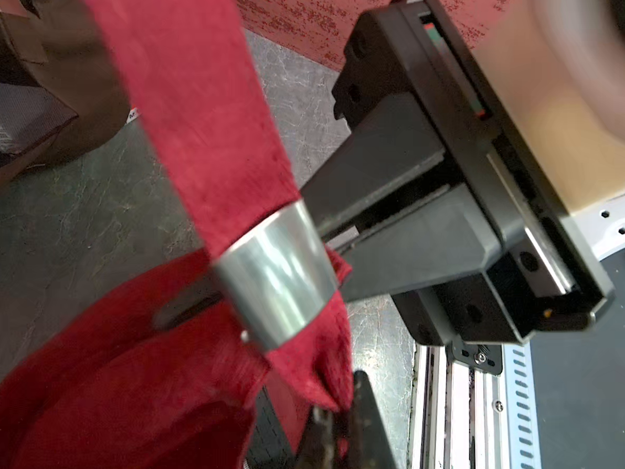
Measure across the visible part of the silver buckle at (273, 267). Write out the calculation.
Physical size ≈ 2.2 cm
Edge pixels: (253, 227), (304, 327)
Size in pixels = √((304 − 253)² + (327 − 227)²) = 112 px
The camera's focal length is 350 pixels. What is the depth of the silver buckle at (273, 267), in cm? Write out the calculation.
Distance = focal length × physical size / size in pixels = 350 × 2.2 / 112 = 6.9 cm
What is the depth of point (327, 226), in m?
0.091
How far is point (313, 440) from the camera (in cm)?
7.0
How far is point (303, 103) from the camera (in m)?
0.518
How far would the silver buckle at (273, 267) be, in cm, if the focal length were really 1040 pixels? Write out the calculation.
Distance = focal length × physical size / size in pixels = 1040 × 2.2 / 112 = 20.4 cm
